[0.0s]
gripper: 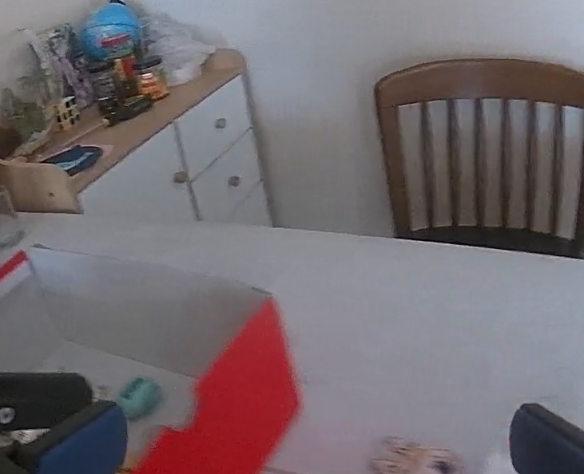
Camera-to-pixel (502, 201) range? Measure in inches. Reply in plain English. 44.6in or so.
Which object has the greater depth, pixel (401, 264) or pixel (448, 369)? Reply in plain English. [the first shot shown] Pixel (401, 264) is further.
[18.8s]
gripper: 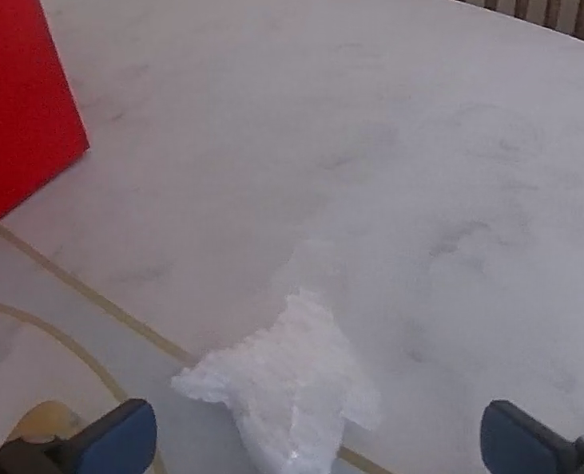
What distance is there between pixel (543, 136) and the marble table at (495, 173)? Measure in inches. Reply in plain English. 1.5in or so.
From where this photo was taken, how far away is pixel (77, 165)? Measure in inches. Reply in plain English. That's 10.7in.
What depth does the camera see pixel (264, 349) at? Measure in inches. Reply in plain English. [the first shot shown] Maybe 14.6in.
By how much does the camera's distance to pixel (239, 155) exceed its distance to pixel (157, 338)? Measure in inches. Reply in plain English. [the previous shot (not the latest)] Close to 31.0in.
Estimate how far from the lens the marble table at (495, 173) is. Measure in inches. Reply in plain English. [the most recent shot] It's 9.5in away.
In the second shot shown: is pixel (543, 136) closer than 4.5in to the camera No.
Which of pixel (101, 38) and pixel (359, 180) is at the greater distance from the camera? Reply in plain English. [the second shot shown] I think pixel (101, 38).
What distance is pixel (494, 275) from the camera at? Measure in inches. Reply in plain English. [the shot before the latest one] Looks like 20.3in.
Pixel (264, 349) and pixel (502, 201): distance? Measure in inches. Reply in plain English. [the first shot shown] ~35.0in
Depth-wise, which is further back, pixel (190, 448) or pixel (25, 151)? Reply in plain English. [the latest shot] I'd go with pixel (25, 151).
